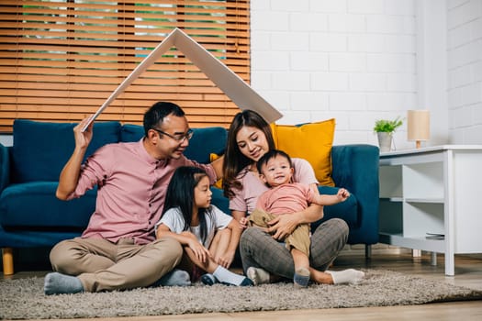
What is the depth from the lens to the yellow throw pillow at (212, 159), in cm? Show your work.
Opposite edges: (216, 153), (215, 185)
Real size across the view ≈ 17.9 cm
Apparent size = √((216 - 215)² + (185 - 153)²) = 32 px
Focal length ≈ 550 px
Depth = focal length × real size / apparent size = 550 × 17.9 / 32 = 307.7 cm
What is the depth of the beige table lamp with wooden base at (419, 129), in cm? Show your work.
Opposite edges: (418, 109), (418, 148)
Real size across the view ≈ 23.6 cm
Apparent size = 148 - 109 = 39 px
Depth = focal length × real size / apparent size = 550 × 23.6 / 39 = 332.8 cm
